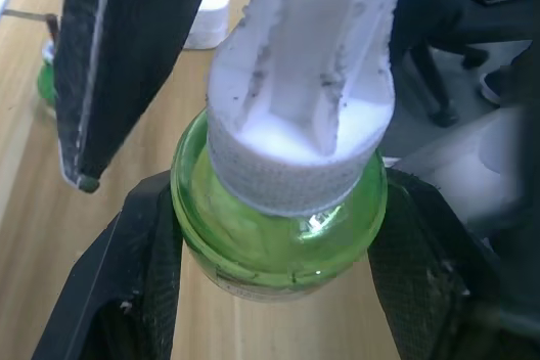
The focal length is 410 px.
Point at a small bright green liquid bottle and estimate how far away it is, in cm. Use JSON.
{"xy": [262, 257], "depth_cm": 6.9}
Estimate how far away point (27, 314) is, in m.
0.21
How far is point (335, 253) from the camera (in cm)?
7.1
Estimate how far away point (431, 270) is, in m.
0.06
